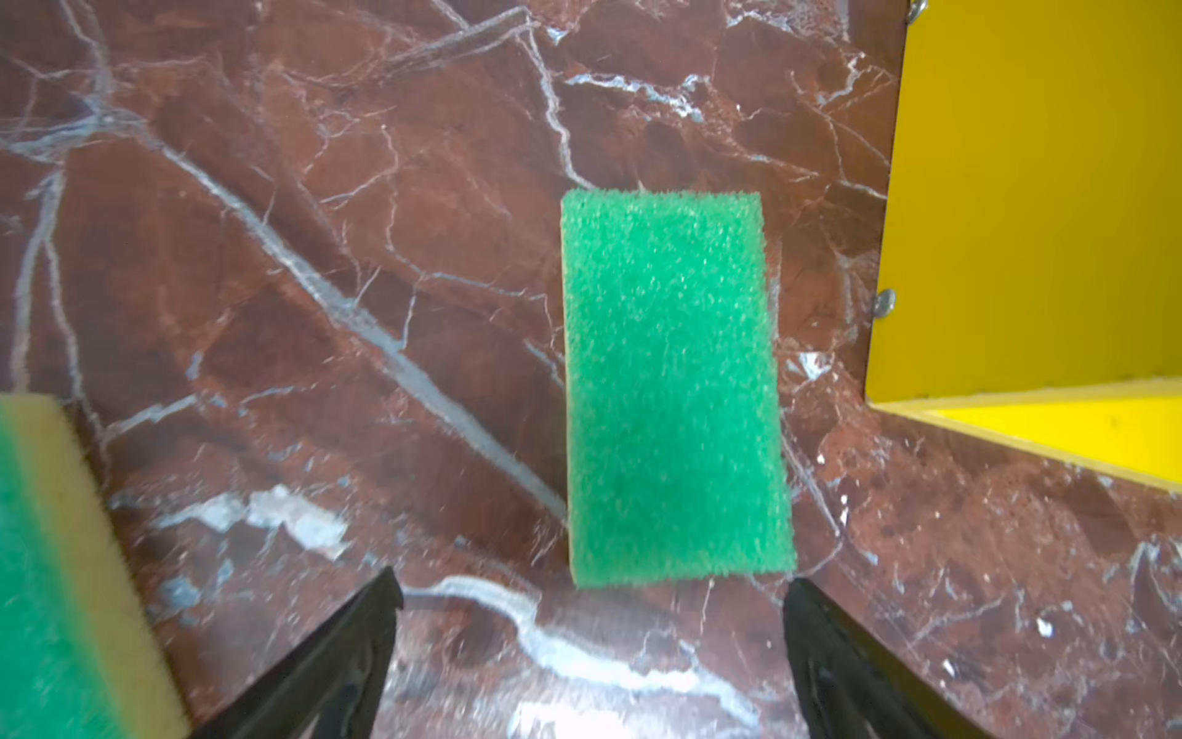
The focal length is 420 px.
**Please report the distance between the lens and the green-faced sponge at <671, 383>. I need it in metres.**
0.129

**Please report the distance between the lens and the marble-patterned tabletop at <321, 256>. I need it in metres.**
0.143

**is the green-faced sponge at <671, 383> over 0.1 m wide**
No.

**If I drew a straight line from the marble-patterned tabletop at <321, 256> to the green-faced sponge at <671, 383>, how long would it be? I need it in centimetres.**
12.6

